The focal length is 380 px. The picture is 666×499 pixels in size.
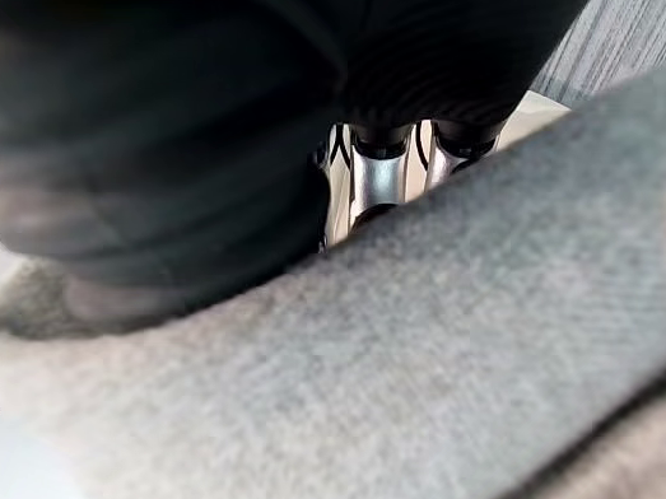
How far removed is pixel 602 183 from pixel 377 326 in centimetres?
4.3

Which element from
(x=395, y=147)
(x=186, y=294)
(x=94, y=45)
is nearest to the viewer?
(x=94, y=45)

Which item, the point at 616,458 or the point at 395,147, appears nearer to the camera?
the point at 616,458

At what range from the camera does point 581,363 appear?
0.05 m

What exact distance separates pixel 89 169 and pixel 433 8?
0.04 metres

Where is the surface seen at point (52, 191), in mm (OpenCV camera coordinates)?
(-32, -7, 45)

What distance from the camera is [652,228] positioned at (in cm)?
5.6

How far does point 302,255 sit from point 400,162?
77 mm

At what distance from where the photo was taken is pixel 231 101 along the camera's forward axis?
0.140 feet

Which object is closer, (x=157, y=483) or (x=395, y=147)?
(x=157, y=483)

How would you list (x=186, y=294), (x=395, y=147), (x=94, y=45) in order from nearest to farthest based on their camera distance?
(x=94, y=45) < (x=186, y=294) < (x=395, y=147)

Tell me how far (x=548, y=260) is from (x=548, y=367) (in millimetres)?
16

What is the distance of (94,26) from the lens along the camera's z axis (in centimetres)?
3.5

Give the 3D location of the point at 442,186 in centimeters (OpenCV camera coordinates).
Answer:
(1.9, -1.1, 6.8)

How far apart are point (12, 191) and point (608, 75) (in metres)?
0.89

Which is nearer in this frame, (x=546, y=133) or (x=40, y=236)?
(x=40, y=236)

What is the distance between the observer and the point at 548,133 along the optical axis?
6.9 centimetres

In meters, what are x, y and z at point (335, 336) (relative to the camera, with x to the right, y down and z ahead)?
(0.000, 0.013, 0.055)

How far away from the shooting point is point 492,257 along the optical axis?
5.8 centimetres

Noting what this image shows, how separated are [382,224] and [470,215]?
0.046ft

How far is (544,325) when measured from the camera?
0.178 ft

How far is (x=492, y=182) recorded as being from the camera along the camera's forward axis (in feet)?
0.21

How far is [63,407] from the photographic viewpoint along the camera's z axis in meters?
0.05
